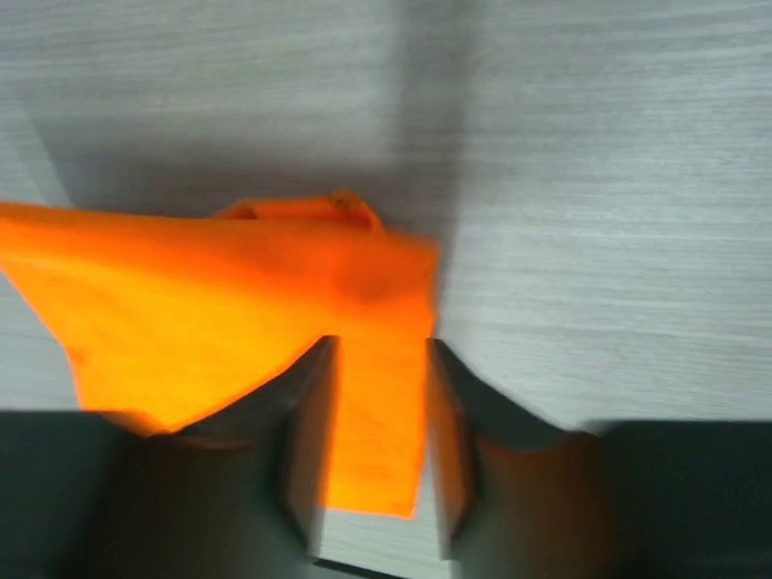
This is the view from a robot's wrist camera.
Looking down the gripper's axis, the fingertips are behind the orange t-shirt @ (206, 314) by 4 centimetres.
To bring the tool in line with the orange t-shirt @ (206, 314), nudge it left.
